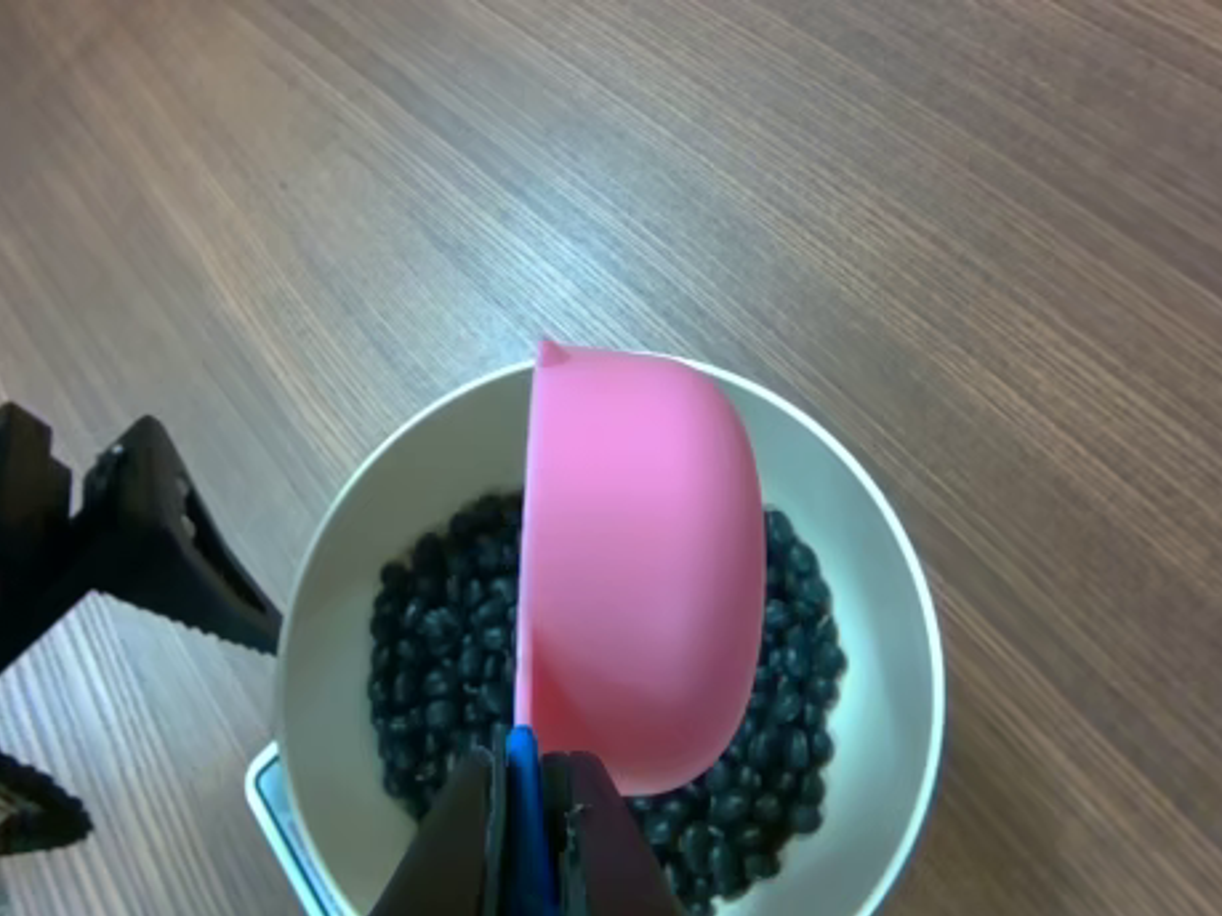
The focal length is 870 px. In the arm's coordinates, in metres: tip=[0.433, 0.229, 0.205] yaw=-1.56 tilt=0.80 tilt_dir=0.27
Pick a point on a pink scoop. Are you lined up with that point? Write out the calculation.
Pink scoop: at (640, 541)
Going straight down, the gripper lands at: (532, 794)
Offset right in the picture ≈ 0.010 m
Offset up in the picture ≈ 0.033 m
Picture right, in the arm's axes = (cos(yaw), sin(yaw)) = (cos(-1.56), sin(-1.56)) = (0.011, -1.000)
Picture up, in the arm's axes = (-sin(yaw), cos(yaw)) = (1.000, 0.011)
Move = offset right × picture right + offset up × picture up = 0.010 × (0.011, -1.000) + 0.033 × (1.000, 0.011) = (0.033, -0.010) m
New position = tip + move = (0.433, 0.229) + (0.033, -0.010) = (0.466, 0.219) m
Distance to move = √(0.033² + (-0.010)²) = 0.034 m
Lined up (within 0.02 m)? 0.034 ≥ 0.02, so no
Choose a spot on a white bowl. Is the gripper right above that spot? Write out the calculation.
White bowl: at (451, 456)
Going straight down, the gripper lands at: (532, 794)
Offset right in the picture ≈ -0.060 m
Offset up in the picture ≈ 0.093 m
Picture right, in the arm's axes = (cos(yaw), sin(yaw)) = (cos(-1.56), sin(-1.56)) = (0.011, -1.000)
Picture up, in the arm's axes = (-sin(yaw), cos(yaw)) = (1.000, 0.011)
Move = offset right × picture right + offset up × picture up = -0.060 × (0.011, -1.000) + 0.093 × (1.000, 0.011) = (0.092, 0.061) m
New position = tip + move = (0.433, 0.229) + (0.092, 0.061) = (0.525, 0.290) m
Distance to move = √(0.092² + 0.061²) = 0.110 m
Lined up (within 0.02 m)? 0.110 ≥ 0.02, so no
